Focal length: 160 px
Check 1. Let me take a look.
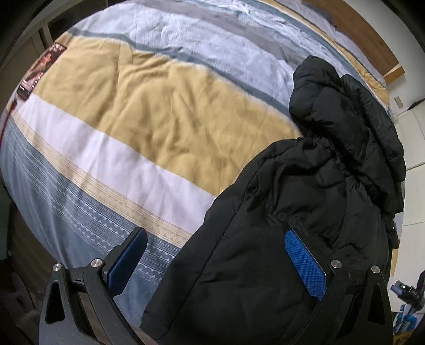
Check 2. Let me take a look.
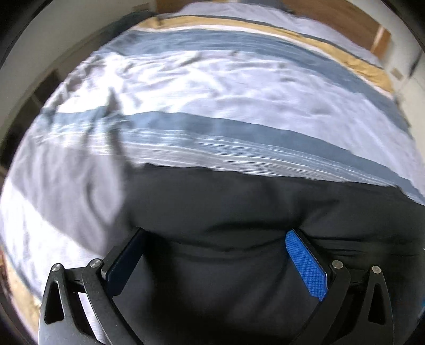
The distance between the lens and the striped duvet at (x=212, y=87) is 29.8 cm.
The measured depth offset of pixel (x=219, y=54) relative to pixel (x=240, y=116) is 10.2 cm.
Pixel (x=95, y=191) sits 20.0 cm from the camera.
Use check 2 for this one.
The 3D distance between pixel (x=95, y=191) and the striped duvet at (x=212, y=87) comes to 28.8 cm.
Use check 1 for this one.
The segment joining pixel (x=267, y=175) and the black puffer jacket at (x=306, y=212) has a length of 6.1 cm.
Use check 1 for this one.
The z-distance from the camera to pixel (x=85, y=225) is 13.5 cm.
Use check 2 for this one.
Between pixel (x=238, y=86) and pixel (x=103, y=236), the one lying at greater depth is pixel (x=238, y=86).
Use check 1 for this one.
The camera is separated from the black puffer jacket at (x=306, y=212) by 15.5 cm.
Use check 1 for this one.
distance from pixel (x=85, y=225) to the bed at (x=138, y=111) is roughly 15.6 cm
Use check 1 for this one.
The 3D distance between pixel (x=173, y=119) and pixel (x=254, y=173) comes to 12.5 cm.
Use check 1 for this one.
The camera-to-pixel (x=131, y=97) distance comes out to 18.8 cm.
